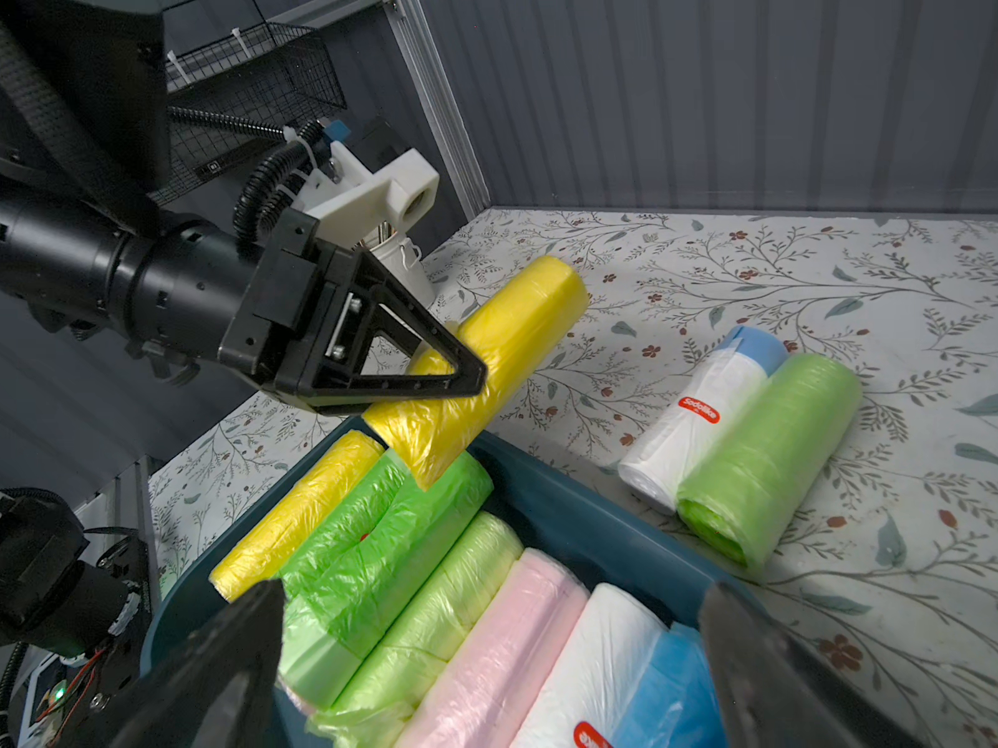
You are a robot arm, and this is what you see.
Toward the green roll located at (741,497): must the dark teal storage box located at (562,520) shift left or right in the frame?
right
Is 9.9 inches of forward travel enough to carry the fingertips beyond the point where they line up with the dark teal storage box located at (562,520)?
yes
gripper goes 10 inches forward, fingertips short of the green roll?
no
